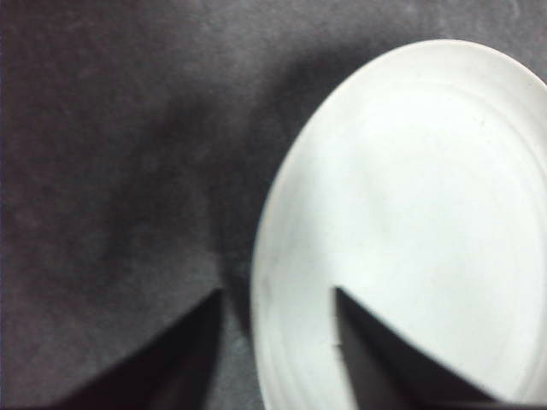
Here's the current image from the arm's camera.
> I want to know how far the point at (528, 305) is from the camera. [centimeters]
About 20.7 cm.
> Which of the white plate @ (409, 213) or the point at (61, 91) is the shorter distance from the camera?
The point at (61, 91).
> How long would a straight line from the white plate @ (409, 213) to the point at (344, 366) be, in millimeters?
About 98 mm.
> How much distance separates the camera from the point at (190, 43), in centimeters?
About 16.2 cm.
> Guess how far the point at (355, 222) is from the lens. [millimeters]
About 175 mm.
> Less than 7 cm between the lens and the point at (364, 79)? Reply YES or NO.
NO.
